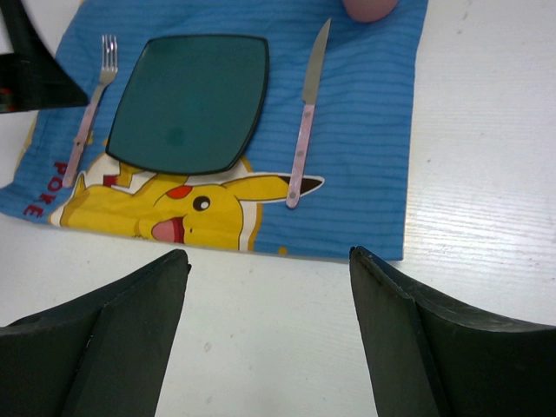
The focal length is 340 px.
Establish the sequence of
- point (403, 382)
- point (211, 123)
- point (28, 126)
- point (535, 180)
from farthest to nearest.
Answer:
point (28, 126)
point (211, 123)
point (535, 180)
point (403, 382)

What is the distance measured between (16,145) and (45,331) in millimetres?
531

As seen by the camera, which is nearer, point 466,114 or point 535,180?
point 535,180

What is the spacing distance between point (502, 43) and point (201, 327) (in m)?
0.415

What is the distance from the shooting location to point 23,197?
1.368 ft

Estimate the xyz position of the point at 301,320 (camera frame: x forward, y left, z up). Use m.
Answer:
(0.313, -0.020, -0.100)

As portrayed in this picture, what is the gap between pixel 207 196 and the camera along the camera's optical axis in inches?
14.51

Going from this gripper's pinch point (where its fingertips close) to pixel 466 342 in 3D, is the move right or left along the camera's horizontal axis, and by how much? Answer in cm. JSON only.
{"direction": "right", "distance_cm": 3.6}

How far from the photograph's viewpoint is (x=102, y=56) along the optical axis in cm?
44.9

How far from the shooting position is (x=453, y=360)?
0.060m

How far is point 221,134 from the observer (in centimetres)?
37.3

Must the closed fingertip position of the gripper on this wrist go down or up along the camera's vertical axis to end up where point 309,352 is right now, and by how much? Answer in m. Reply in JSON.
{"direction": "down", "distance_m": 0.106}

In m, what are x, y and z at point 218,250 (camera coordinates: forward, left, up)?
(0.353, 0.063, -0.041)

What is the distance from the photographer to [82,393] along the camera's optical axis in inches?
2.80

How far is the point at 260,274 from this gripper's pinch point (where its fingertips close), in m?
0.192

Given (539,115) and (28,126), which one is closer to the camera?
(539,115)

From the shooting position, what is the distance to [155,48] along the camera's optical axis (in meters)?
0.431

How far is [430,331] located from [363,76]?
1.102 ft

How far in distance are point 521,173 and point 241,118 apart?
0.275 metres

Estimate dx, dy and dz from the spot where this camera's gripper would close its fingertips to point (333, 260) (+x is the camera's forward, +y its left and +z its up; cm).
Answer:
(17.3, -5.5, -2.7)

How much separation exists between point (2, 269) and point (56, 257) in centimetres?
8.0

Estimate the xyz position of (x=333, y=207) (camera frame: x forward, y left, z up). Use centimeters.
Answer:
(33.1, -5.1, 0.4)

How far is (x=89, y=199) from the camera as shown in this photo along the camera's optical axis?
0.404 metres

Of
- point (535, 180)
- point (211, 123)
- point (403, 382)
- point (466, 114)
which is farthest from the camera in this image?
point (211, 123)

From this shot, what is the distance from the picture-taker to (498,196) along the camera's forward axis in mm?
304

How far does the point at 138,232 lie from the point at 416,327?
345 mm

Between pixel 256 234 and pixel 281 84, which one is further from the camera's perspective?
pixel 281 84
